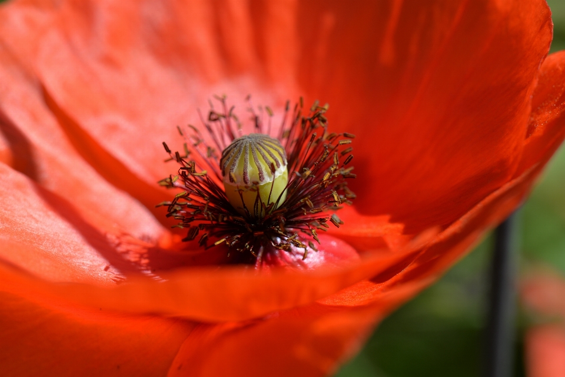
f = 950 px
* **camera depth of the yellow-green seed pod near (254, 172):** 0.113 meters
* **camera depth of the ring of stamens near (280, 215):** 0.114 meters
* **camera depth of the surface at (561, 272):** 0.148 meters
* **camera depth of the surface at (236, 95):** 0.132 meters
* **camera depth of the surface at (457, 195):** 0.106 meters
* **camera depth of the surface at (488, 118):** 0.106 meters
